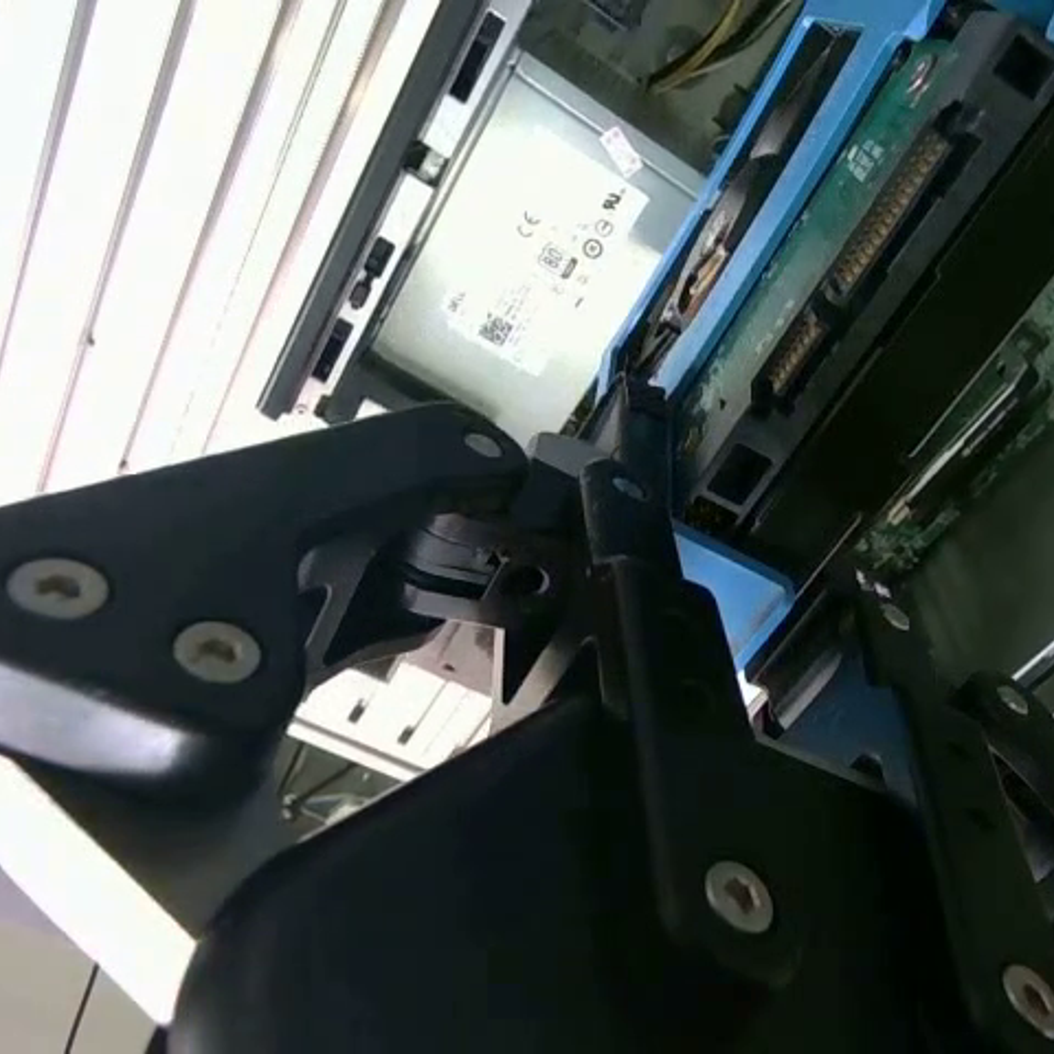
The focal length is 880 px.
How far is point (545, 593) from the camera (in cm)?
11.1
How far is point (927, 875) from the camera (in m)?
0.078
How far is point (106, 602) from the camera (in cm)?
6.7
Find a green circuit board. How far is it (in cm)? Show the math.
Location: (831, 242)
Edge pixels: (719, 421), (956, 53)
Apparent span = √((956 − 719)² + (421 − 53)²) = 438 px
Real span ≈ 5.8 cm
Depth = focal length × real span ÷ apparent span = 880 × 5.8 ÷ 438 = 11.7 cm
